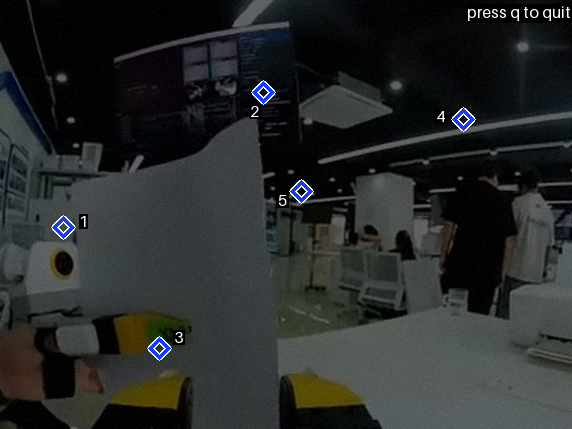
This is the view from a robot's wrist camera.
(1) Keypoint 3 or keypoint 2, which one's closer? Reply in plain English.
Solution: That's keypoint 3.
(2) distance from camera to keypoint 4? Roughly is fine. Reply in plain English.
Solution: About 3.8 meters from the camera.
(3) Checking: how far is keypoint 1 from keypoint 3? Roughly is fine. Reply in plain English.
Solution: Roughly 4.4 meters.
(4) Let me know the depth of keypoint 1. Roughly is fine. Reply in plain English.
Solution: 3.5 meters from the camera.
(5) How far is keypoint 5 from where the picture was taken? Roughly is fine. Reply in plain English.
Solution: 5.8 meters, roughly.
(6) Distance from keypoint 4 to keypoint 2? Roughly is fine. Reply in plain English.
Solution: About 4.1 meters.
